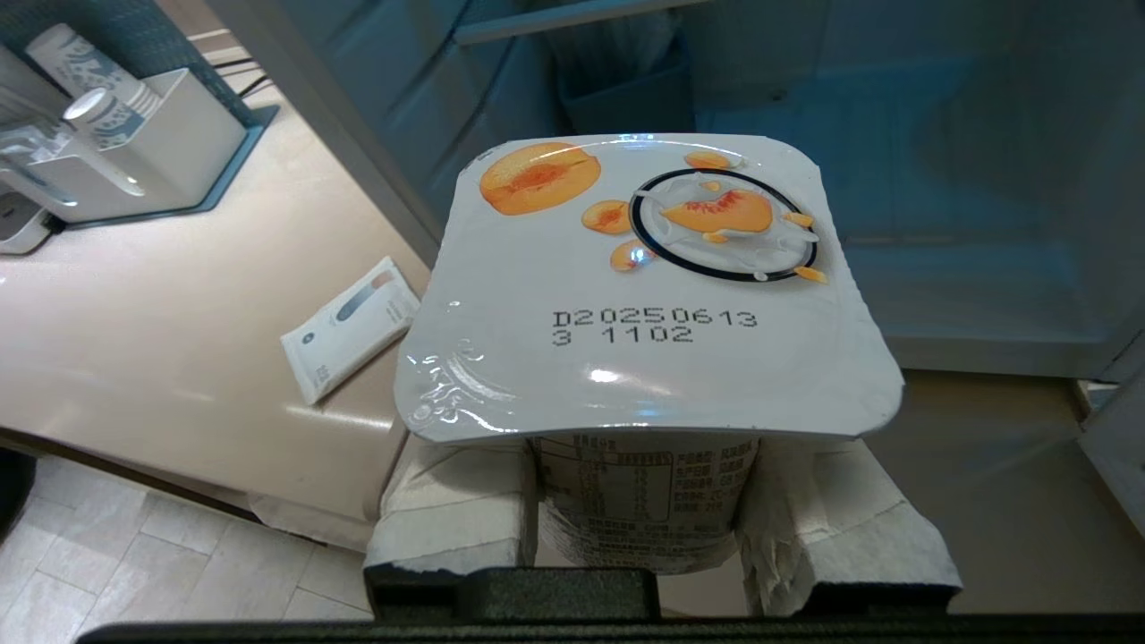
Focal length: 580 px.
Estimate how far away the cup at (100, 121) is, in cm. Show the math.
Physical span ≈ 5.2 cm
Endpoints: (88, 136), (118, 99)
Apparent span = √((118 - 88)² + (136 - 99)²) = 48 px
Distance = focal length × physical span / apparent span = 580 × 5.2 / 48 = 62.8 cm
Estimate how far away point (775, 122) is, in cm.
40.5
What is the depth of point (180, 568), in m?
1.598
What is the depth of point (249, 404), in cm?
49.7
